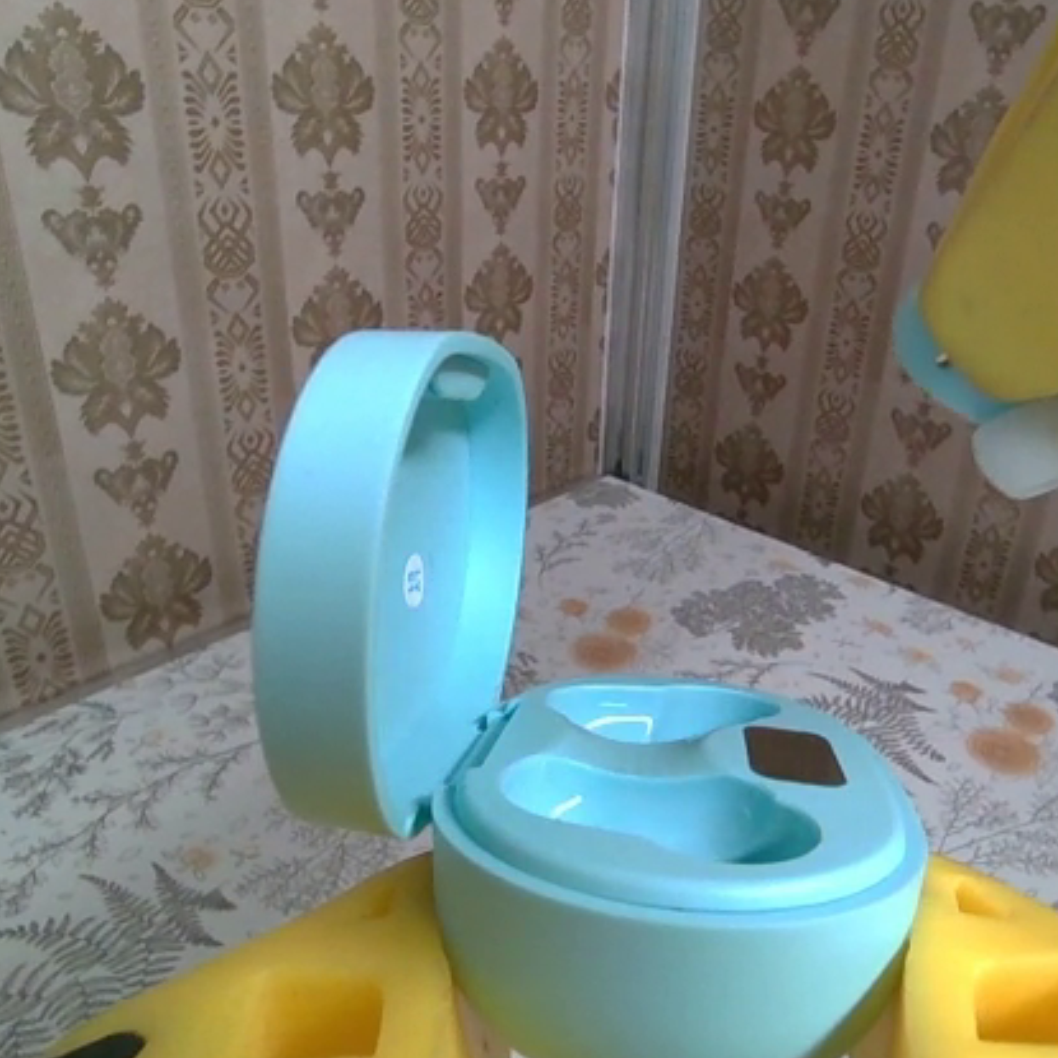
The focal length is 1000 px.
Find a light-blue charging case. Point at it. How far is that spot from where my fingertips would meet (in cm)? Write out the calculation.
Where the fingertips would meet: pixel (675, 915), depth: about 9.4 cm
Light-blue charging case: pixel (679, 868), depth: about 6.5 cm
Ahead = object depth - fingertip depth = 6.5 - 9.4 = -2.9 cm
Right of the fingertips: about 0.0 cm
Down from the fingertips: about -1.4 cm
Distance = sqrt(ahead^2 + right^2 + down^2) = sqrt((-2.9)^2 + 0.0^2 + (-1.4)^2) = 3.2 cm
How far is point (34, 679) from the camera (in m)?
0.546
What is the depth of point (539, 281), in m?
0.762
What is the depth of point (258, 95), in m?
0.540
